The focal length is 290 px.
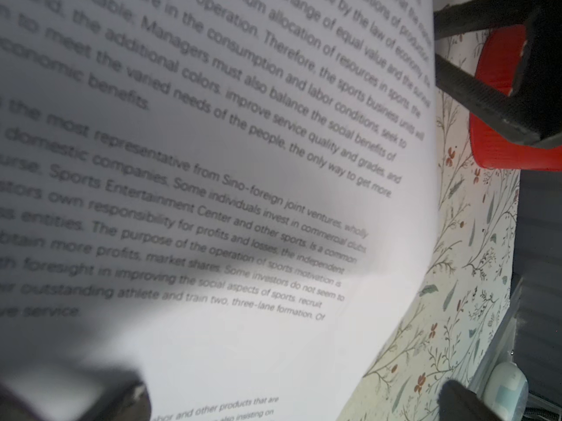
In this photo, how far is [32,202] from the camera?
72mm

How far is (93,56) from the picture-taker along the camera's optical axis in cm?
7.6

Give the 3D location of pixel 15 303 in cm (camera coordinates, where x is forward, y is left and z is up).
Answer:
(7.2, 6.3, -2.1)

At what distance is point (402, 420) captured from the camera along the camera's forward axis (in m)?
0.240

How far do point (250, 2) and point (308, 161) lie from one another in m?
0.051

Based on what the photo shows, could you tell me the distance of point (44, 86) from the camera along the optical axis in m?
0.071

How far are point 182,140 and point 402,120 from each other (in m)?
0.095

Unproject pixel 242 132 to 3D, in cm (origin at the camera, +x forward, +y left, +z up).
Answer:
(10.1, 1.2, 2.4)

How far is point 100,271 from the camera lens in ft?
0.272

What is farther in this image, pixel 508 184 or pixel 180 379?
pixel 508 184

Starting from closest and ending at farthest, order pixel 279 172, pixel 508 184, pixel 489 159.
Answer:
pixel 279 172 < pixel 489 159 < pixel 508 184

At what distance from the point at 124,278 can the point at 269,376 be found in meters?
0.077

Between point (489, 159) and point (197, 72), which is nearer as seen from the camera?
point (197, 72)

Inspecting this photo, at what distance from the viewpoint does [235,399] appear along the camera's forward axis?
119 millimetres

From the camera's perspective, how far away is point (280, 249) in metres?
0.120

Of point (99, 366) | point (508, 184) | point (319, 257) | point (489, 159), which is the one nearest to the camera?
point (99, 366)

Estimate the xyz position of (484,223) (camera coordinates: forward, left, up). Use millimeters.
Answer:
(288, -205, -13)

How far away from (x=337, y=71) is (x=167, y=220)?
0.077 meters

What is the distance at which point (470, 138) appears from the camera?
0.757 feet

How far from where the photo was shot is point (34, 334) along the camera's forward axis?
0.075m

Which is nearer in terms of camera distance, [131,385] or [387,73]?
[131,385]

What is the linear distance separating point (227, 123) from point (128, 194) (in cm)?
3.6
